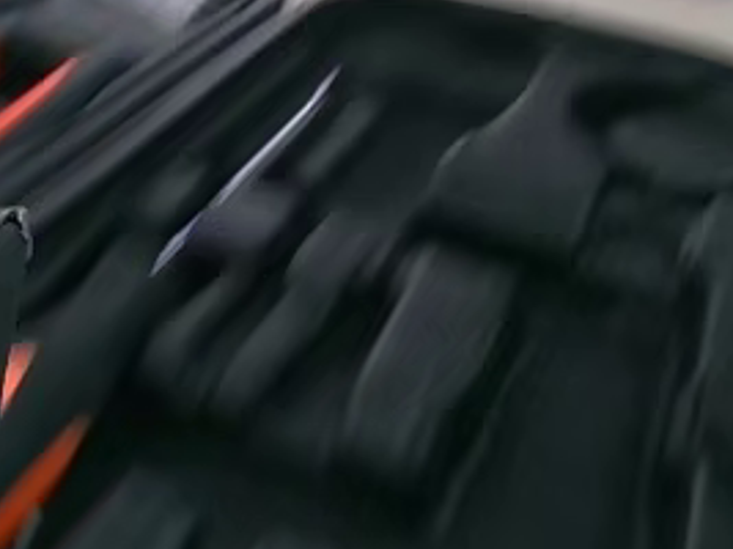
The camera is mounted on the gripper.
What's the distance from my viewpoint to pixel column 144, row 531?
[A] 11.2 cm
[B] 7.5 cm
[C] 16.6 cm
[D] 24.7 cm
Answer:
C
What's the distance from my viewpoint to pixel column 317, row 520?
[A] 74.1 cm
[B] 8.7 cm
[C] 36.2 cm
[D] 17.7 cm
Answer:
D
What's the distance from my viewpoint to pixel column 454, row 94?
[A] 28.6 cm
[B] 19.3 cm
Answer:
A
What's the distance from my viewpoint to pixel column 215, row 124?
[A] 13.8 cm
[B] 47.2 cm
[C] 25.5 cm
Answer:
C
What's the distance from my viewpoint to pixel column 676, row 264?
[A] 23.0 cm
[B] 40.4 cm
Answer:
A
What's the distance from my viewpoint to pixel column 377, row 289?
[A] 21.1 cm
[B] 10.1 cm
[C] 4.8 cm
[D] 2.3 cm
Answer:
A
